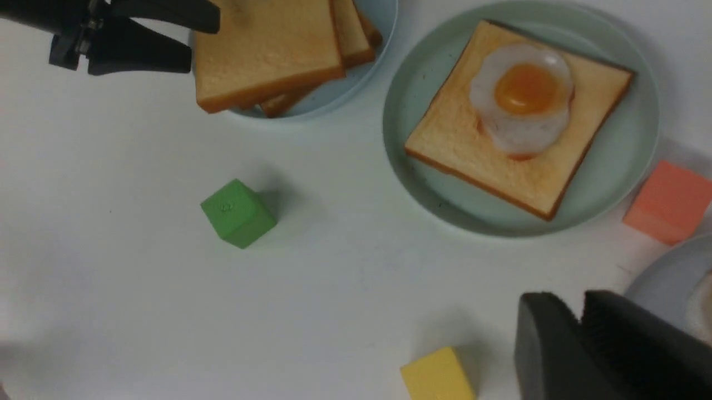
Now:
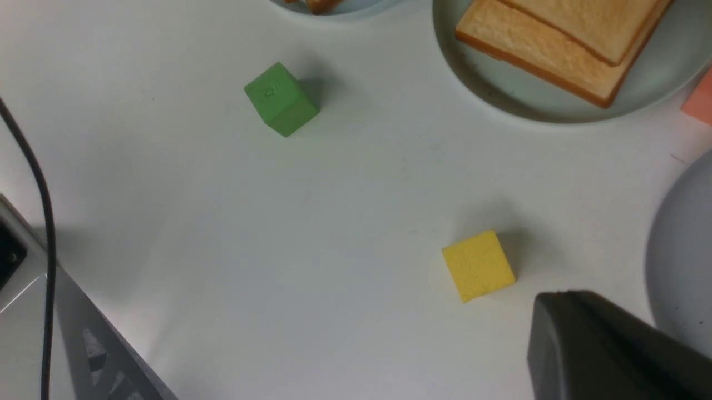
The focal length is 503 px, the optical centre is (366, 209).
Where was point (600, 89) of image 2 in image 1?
[541, 204]
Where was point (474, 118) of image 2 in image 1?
[426, 229]
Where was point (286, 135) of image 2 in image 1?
[242, 247]
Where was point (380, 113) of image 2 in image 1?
[336, 224]
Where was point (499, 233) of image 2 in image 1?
[457, 348]
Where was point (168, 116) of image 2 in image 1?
[125, 228]
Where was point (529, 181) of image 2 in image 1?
[483, 293]
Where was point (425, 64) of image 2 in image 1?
[378, 177]
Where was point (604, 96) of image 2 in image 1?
[546, 211]
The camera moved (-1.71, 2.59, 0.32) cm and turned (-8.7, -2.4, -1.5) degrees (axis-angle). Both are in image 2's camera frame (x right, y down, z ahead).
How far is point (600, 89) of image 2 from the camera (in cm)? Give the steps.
Same point in image 1: (541, 204)
Lens distortion: small
Corrected for the turn = (541, 204) rotated by (8.7, 2.4, 1.5) degrees = (568, 131)
Parallax in y = 131 - 89 = 42 px
Pixels from centre = 131 - 209 = -78 px
Depth = (focal length * move down - pixels from centre * move ahead) / parallax = (503 * 2.59 - (-78) * 0.32) / 42 = (1302.77 - (-24.96)) / 42 = 1327.73 / 42 = 31.6 cm
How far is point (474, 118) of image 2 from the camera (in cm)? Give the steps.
Same point in image 1: (426, 229)
Lens distortion: small
Corrected for the turn = (426, 229) rotated by (8.7, 2.4, 1.5) degrees = (448, 154)
Parallax in y = 154 - 118 = 36 px
Pixels from centre = 154 - 209 = -55 px
Depth = (focal length * move down - pixels from centre * move ahead) / parallax = (503 * 2.59 - (-55) * 0.32) / 36 = (1302.77 - (-17.6)) / 36 = 1320.37 / 36 = 36.7 cm
